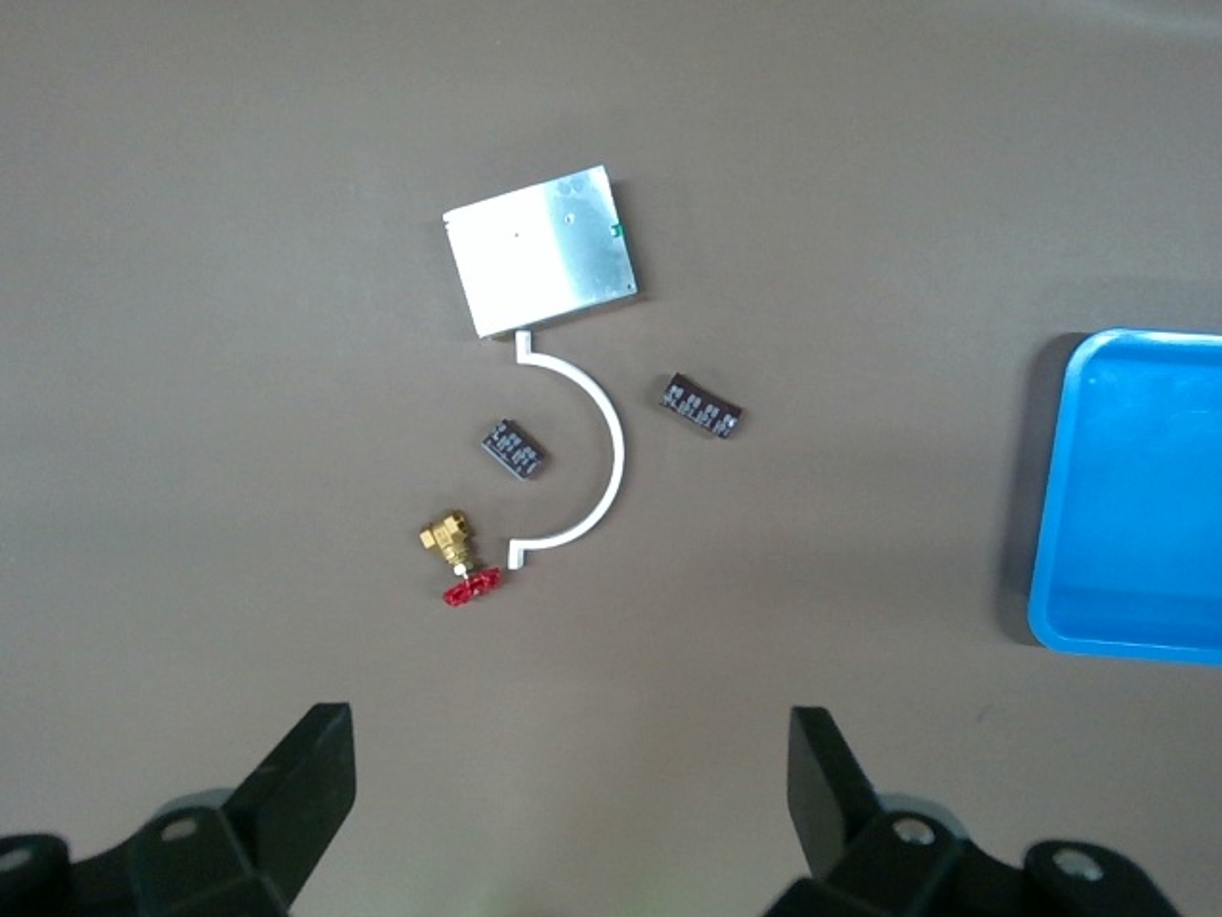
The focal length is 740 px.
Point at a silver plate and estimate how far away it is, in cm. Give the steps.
Position in the image: (541, 253)
Edges: (460, 277), (621, 229)
Size in pixels = sqrt((621 - 460)^2 + (277 - 229)^2) = 168 px
Real size ≈ 13.0 cm
Distance from the camera = focal length * real size / size in pixels = 740 * 13.0 / 168 = 57.3 cm
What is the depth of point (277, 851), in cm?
11.9
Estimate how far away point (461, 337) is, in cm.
62.0
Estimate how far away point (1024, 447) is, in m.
0.610
